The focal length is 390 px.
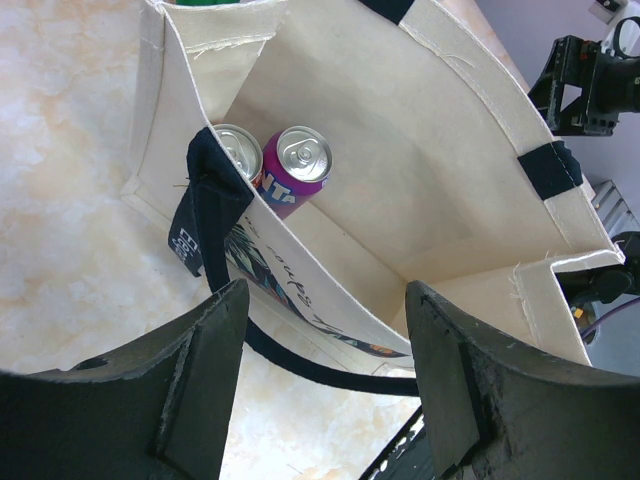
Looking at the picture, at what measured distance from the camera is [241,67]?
9.58 inches

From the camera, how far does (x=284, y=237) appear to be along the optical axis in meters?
0.187

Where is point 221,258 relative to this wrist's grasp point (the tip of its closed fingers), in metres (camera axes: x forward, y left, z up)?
(0.070, 0.059, 0.009)

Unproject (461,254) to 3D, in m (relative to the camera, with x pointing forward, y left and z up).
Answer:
(0.391, -0.136, -0.014)

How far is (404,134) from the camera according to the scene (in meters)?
0.348

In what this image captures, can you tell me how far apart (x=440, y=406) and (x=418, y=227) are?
0.322 metres

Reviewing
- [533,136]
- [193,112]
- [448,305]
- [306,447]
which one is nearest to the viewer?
[448,305]

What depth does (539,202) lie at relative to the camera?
0.974 ft

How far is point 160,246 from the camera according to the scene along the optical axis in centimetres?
38.3

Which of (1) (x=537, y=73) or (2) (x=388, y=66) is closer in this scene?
(2) (x=388, y=66)

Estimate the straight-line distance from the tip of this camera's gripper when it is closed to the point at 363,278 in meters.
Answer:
0.327

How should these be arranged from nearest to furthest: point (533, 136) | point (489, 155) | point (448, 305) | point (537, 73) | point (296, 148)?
point (448, 305), point (533, 136), point (489, 155), point (296, 148), point (537, 73)

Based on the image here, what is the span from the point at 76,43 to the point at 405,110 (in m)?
0.341

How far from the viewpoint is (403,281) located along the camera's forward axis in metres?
0.495

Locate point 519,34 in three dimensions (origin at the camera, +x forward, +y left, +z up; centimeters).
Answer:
(74.3, -37.3, 39.6)

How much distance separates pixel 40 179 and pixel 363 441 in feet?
1.357

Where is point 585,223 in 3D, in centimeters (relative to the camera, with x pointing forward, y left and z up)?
(27.6, -18.5, 1.2)

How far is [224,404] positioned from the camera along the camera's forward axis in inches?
4.56

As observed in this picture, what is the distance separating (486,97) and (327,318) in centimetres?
19.7

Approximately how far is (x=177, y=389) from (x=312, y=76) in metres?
0.301

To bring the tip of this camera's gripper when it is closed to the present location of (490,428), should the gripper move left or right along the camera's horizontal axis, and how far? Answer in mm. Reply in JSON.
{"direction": "right", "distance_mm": 30}

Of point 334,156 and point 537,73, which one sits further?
point 537,73

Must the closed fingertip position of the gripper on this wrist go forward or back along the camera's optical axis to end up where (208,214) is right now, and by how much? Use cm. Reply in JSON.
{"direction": "forward", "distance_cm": 5.0}

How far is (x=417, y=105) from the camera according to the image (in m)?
0.318

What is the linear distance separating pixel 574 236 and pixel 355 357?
25.7 cm

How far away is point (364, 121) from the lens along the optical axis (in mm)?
357

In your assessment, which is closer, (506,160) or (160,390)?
(160,390)
